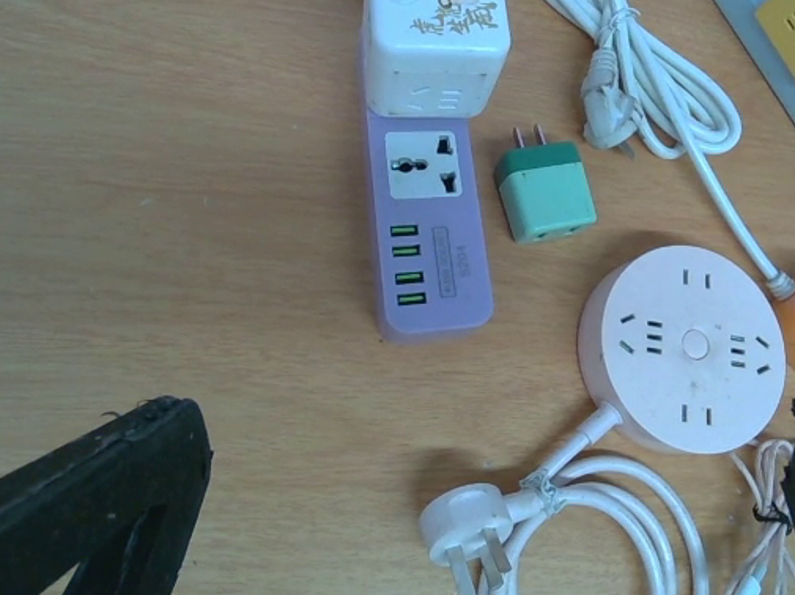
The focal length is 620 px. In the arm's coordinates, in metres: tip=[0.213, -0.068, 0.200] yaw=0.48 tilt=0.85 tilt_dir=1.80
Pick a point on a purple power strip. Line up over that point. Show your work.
Purple power strip: at (433, 276)
Going straight down, the gripper lands at: (373, 440)
Error right in the image: about 0.018 m
Error up in the image: about 0.069 m
Image right, in the arm's axes = (cos(yaw), sin(yaw)) = (cos(0.48), sin(0.48)) = (0.887, 0.462)
Image up, in the arm's axes = (-sin(yaw), cos(yaw)) = (-0.462, 0.887)
Move = error right * image right + error up * image up = 0.018 * (0.887, 0.462) + 0.069 * (-0.462, 0.887) = (-0.016, 0.070) m
Target = tip + move = (0.213, -0.068) + (-0.016, 0.070) = (0.197, 0.002) m
Distance to move = sqrt((-0.016)^2 + 0.070^2) = 0.072 m
Lined up already (within 0.02 m)? 0.072 >= 0.02, so no
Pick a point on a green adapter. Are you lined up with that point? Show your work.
Green adapter: at (542, 181)
Going straight down, the gripper lands at: (373, 440)
Error right in the image: about 0.071 m
Error up in the image: about 0.123 m
Image right, in the arm's axes = (cos(yaw), sin(yaw)) = (cos(0.48), sin(0.48)) = (0.887, 0.462)
Image up, in the arm's axes = (-sin(yaw), cos(yaw)) = (-0.462, 0.887)
Move = error right * image right + error up * image up = 0.071 * (0.887, 0.462) + 0.123 * (-0.462, 0.887) = (0.006, 0.142) m
Target = tip + move = (0.213, -0.068) + (0.006, 0.142) = (0.219, 0.074) m
Distance to move = sqrt(0.006^2 + 0.142^2) = 0.142 m
Lined up (within 0.02 m)? 0.142 >= 0.02, so no
